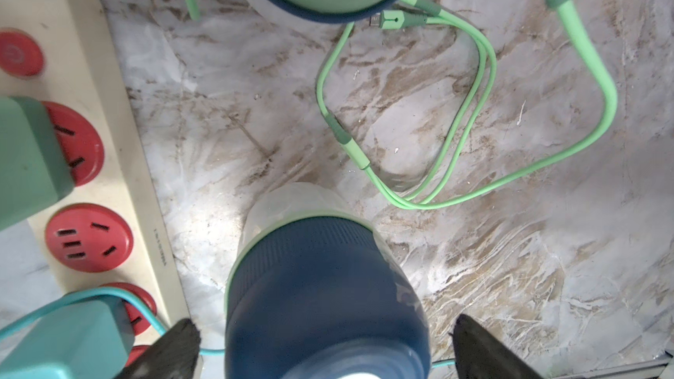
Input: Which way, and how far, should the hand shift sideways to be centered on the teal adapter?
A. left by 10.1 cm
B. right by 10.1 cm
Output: A.
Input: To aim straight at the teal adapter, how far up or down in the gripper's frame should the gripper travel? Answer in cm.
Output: Down by 1.6 cm
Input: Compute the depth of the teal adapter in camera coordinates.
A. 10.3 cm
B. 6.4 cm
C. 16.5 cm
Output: A.
